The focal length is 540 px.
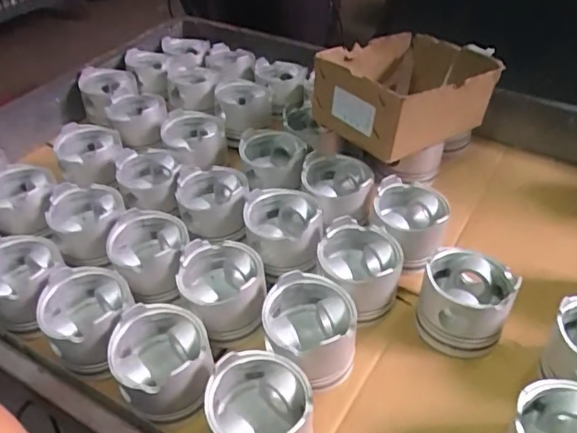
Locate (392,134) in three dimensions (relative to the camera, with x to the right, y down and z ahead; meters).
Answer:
(0.129, -0.101, 0.667)

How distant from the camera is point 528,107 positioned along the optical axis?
2.681 feet

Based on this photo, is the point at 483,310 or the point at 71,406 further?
the point at 483,310

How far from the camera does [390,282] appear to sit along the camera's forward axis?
1.856ft

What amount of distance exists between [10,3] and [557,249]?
2306 mm

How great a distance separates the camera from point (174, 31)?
3.712ft

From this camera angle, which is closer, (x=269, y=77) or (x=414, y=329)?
(x=414, y=329)

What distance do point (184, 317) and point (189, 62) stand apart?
64.7 cm

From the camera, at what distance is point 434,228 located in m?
0.629

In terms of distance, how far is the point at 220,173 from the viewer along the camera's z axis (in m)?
0.733

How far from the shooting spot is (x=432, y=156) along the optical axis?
77.4 cm

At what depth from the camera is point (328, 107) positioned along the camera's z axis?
747 mm

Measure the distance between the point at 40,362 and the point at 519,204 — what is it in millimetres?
647

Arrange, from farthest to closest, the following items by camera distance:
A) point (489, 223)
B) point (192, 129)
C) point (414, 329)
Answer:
point (192, 129) → point (489, 223) → point (414, 329)

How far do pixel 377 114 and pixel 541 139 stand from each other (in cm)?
34.6

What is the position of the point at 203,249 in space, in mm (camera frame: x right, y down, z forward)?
(-95, 37, 605)

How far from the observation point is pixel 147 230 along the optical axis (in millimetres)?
666

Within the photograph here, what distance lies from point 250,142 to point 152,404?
0.408 m

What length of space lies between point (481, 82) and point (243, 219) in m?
0.356

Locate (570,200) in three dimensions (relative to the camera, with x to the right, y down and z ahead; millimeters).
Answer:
(408, -23, 781)

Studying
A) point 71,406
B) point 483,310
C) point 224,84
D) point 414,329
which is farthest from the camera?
point 224,84

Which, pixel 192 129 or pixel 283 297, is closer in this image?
pixel 283 297

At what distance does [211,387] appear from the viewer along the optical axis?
1.540 ft
